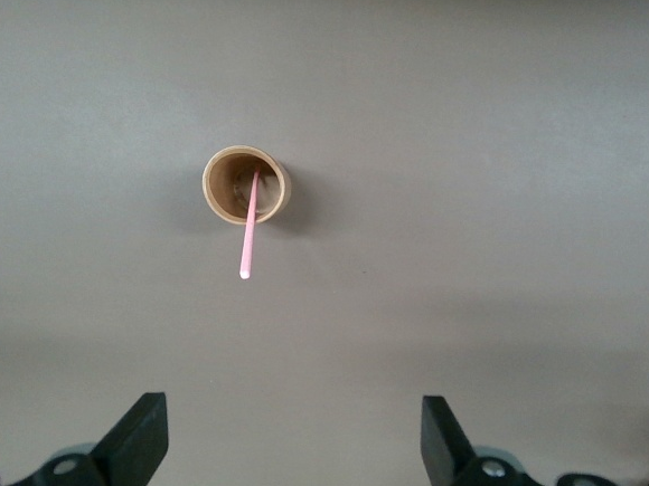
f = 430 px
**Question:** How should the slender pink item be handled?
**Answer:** Grip it gently by its exposed end.

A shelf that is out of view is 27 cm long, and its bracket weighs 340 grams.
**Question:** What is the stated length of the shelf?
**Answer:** 27 cm.

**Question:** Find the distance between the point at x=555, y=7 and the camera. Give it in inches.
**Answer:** 20.7 in

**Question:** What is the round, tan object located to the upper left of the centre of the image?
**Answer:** It is an open cup-like container.

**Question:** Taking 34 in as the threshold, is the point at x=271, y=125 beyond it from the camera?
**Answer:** No

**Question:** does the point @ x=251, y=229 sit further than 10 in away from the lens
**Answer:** Yes

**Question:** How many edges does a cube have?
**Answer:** A cube has twelve edges.

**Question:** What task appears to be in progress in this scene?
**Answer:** A gripper appears to be positioned to place a pink stick in a cup or to remove it from one.

